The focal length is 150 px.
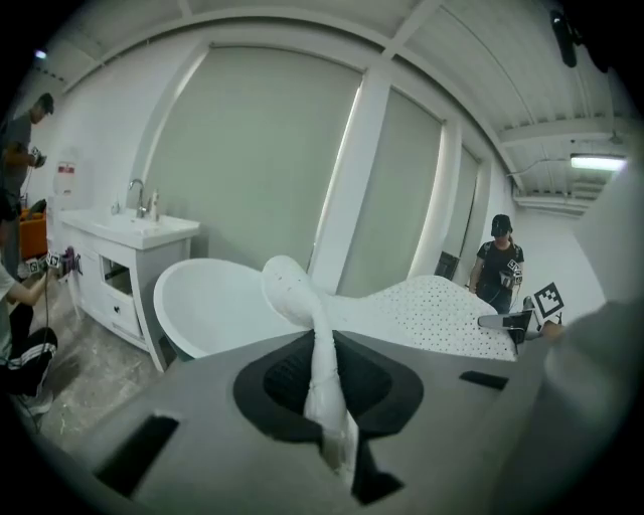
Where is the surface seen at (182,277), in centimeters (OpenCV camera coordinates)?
(-61.3, 8.9, 52.4)

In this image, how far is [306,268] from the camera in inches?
46.38

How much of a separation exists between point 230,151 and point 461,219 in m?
2.467

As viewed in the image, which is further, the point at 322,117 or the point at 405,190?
the point at 405,190

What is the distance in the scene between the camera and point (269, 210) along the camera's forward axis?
1.029m

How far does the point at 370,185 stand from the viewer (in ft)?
3.785

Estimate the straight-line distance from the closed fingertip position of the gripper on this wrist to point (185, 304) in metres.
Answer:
0.709

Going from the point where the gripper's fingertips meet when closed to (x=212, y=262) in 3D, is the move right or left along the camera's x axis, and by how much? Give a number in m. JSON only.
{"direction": "left", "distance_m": 0.629}

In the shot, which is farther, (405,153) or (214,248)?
(405,153)

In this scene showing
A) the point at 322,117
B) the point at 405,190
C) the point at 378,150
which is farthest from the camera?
the point at 405,190

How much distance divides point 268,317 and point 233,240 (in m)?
0.605

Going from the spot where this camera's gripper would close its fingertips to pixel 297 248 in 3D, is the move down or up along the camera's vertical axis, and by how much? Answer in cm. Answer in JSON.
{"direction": "up", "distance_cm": 11.4}

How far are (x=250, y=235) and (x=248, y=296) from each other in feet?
1.446

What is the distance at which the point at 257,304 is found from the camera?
872 millimetres

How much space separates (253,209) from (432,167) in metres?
1.725

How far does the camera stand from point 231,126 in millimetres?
815

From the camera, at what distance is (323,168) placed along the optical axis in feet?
3.370

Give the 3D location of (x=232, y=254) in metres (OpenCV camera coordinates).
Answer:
(-0.671, -0.015, 1.045)

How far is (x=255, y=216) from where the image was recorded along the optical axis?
1018 millimetres

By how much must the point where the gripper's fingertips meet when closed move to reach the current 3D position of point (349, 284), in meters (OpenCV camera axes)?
(0.235, 0.190, 1.221)

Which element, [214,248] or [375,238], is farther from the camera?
[375,238]

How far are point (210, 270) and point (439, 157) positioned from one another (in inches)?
86.97

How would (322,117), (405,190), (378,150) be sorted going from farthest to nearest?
(405,190), (378,150), (322,117)

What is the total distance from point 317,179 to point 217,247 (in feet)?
2.955

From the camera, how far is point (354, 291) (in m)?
1.360

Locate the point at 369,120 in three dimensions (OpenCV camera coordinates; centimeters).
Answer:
(35.8, -103.8, 89.0)

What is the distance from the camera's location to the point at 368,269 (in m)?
1.332
